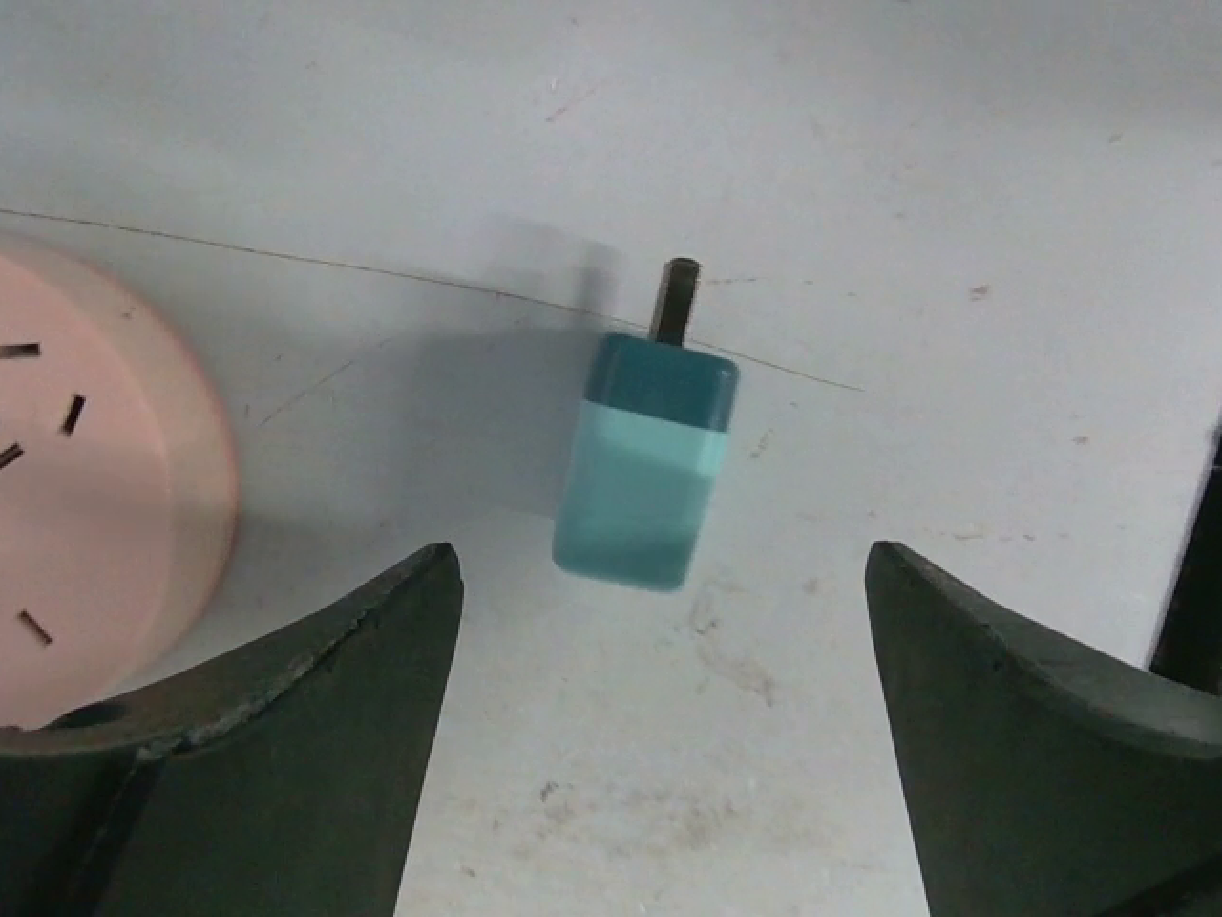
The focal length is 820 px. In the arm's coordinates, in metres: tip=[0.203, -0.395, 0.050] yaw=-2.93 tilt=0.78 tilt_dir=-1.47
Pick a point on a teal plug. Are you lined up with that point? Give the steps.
Teal plug: at (644, 469)
Going straight down, the gripper lands at: (662, 558)
Offset right in the picture ~ -0.004 m
Offset up in the picture ~ 0.016 m
Picture right, in the arm's axes = (cos(yaw), sin(yaw)) = (cos(-2.93), sin(-2.93)) = (-0.978, -0.210)
Picture up, in the arm's axes = (-sin(yaw), cos(yaw)) = (0.210, -0.978)
Move = offset right * picture right + offset up * picture up = -0.004 * (-0.978, -0.210) + 0.016 * (0.210, -0.978) = (0.007, -0.015) m
New position = tip + move = (0.203, -0.395) + (0.007, -0.015) = (0.210, -0.410) m
Length of the move = sqrt(0.007**2 + (-0.015)**2) = 0.017 m
Lined up (within 0.02 m)? 0.017 < 0.02, so yes
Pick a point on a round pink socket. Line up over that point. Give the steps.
Round pink socket: at (14, 497)
Going straight down, the gripper lands at: (662, 558)
Offset right in the picture ~ -0.115 m
Offset up in the picture ~ 0.011 m
Picture right, in the arm's axes = (cos(yaw), sin(yaw)) = (cos(-2.93), sin(-2.93)) = (-0.978, -0.210)
Picture up, in the arm's axes = (-sin(yaw), cos(yaw)) = (0.210, -0.978)
Move = offset right * picture right + offset up * picture up = -0.115 * (-0.978, -0.210) + 0.011 * (0.210, -0.978) = (0.115, 0.013) m
New position = tip + move = (0.203, -0.395) + (0.115, 0.013) = (0.318, -0.382) m
Length of the move = sqrt(0.115**2 + 0.013**2) = 0.116 m
Lined up already (within 0.02 m)? 0.116 >= 0.02, so no
